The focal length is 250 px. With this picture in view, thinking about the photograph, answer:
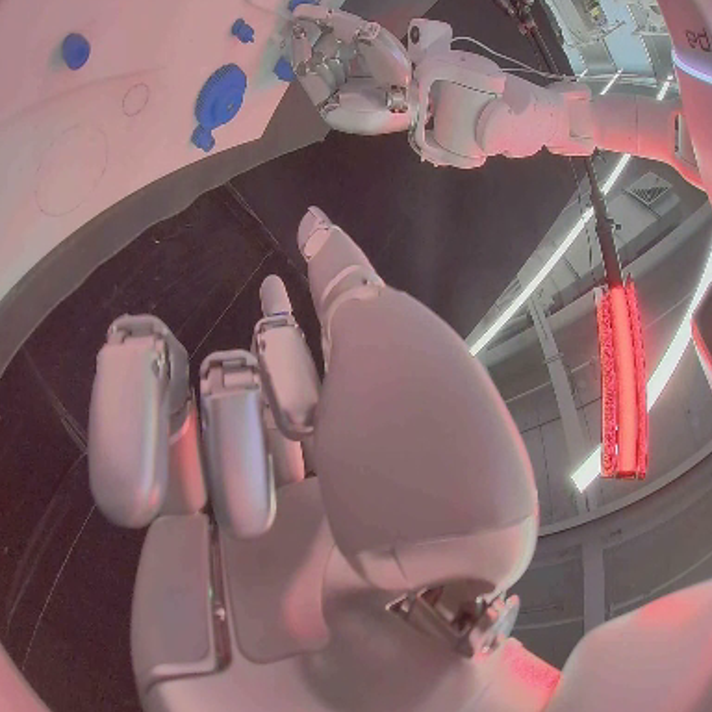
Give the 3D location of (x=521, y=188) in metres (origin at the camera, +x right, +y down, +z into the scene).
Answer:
(0.838, -0.647, 0.973)

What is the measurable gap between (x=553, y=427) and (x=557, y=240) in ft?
5.68

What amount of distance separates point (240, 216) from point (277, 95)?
0.73 meters

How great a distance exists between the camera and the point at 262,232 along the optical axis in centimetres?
97.0

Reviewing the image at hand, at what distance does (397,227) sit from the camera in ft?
3.44

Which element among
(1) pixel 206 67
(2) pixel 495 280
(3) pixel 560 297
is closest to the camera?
(1) pixel 206 67

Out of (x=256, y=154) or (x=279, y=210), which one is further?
(x=279, y=210)

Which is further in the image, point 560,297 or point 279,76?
point 560,297

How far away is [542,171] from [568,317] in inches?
86.08

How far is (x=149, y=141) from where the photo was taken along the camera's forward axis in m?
0.14

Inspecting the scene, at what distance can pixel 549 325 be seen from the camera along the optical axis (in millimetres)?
2515

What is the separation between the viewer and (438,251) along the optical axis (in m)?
1.12

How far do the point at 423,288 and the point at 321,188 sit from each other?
24.55 inches

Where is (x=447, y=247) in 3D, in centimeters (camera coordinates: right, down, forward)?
(44.6, -41.1, 111.2)

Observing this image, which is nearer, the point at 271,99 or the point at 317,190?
the point at 271,99

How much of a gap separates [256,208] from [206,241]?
0.840 feet

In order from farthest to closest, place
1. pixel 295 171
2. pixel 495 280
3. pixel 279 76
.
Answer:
pixel 495 280
pixel 295 171
pixel 279 76

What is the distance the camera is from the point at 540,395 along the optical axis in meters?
2.38

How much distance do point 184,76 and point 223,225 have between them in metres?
0.84

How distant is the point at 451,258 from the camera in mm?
1141

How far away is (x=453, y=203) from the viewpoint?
100.4cm

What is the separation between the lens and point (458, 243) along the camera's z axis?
1.10 metres

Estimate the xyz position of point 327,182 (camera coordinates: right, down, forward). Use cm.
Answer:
(-11.5, -56.3, 91.3)
